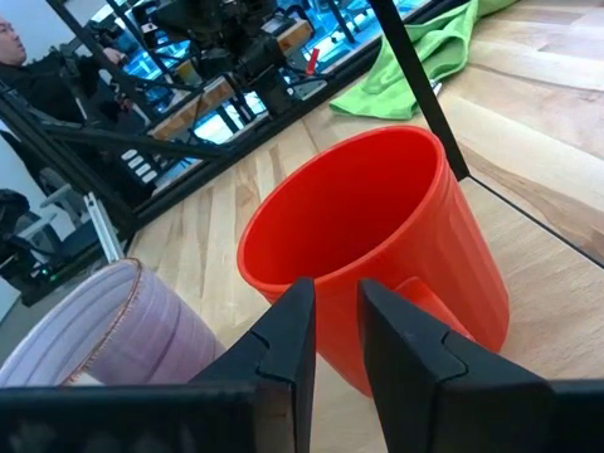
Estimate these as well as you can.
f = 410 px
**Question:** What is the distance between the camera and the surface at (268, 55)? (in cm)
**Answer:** About 66.5 centimetres.

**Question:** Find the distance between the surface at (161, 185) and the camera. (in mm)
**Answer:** About 862 millimetres.

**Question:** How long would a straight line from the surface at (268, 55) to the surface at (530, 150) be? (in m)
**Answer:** About 0.469 metres.

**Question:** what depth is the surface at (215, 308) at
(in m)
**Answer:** About 0.417 metres.

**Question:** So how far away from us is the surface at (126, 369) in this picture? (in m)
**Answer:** About 0.155 metres.

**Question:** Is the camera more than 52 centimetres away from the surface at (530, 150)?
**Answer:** Nope.

